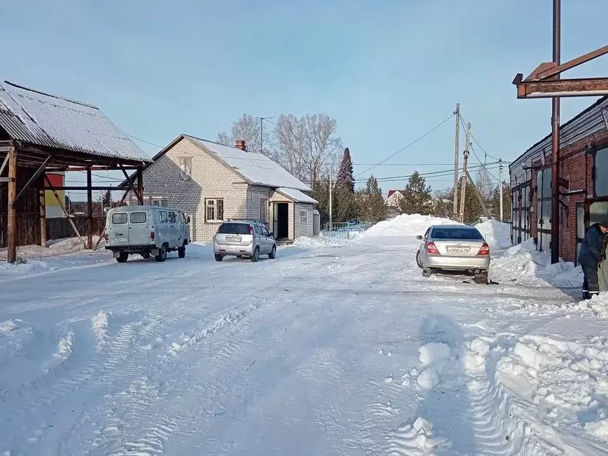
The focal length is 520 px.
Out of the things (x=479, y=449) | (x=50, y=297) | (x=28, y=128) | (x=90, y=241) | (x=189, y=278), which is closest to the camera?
(x=479, y=449)

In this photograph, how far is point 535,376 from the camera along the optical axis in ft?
18.7

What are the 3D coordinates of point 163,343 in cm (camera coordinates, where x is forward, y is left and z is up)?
(736, 198, -162)

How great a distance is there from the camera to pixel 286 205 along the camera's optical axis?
128ft

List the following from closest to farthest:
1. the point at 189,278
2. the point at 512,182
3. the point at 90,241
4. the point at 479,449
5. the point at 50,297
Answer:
the point at 479,449 → the point at 50,297 → the point at 189,278 → the point at 90,241 → the point at 512,182

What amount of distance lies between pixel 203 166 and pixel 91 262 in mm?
15586

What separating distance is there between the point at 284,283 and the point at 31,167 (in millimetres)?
19233

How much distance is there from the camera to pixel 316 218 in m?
43.2

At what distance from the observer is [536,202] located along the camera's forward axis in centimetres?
2162

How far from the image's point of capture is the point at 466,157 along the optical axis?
37.8 m

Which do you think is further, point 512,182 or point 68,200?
point 68,200

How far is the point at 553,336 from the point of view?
24.1 feet

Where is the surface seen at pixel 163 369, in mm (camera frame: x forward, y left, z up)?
(6220, 1670, -1673)

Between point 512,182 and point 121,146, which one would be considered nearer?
point 121,146

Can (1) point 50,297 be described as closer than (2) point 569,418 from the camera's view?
No

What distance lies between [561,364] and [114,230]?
1710 centimetres

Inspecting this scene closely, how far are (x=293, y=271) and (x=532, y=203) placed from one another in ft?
38.5

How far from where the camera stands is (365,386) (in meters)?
5.75

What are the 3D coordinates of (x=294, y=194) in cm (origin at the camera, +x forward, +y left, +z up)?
(3777, 69, 243)

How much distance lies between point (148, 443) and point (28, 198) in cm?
2595

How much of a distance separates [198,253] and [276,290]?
43.5ft

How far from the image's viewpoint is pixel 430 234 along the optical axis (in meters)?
14.8

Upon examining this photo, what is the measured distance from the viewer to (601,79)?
618 centimetres
